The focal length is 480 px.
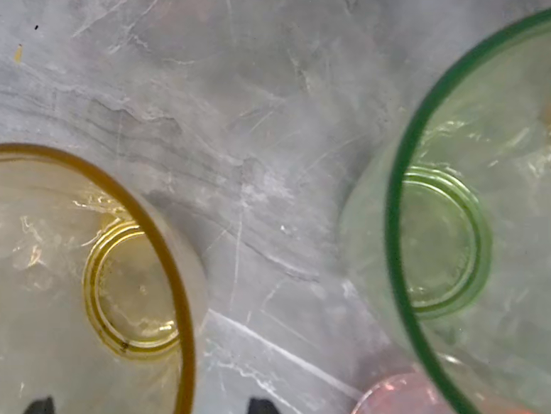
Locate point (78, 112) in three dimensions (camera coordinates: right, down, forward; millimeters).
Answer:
(-103, -47, 237)

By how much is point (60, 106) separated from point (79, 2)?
2.22 inches

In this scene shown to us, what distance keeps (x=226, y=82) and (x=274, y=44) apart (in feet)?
0.097

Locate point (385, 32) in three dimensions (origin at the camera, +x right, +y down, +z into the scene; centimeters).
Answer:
(4.9, -7.9, 24.6)

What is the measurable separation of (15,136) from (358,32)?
18.3 cm

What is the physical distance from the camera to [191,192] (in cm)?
23.7

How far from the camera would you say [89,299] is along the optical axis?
22.3 centimetres

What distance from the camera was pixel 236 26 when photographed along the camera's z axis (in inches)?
9.56

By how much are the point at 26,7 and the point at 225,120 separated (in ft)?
0.429

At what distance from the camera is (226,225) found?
23.7 centimetres

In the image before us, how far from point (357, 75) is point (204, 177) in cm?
8.5

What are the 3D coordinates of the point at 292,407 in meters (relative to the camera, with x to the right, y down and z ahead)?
(0.004, 0.082, 0.233)

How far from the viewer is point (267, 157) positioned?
9.43 inches

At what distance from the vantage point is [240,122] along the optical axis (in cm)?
24.0

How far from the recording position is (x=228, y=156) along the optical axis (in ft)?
0.784

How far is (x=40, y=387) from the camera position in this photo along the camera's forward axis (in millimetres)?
154

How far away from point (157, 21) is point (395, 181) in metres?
0.185

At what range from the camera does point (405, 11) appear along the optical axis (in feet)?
0.808
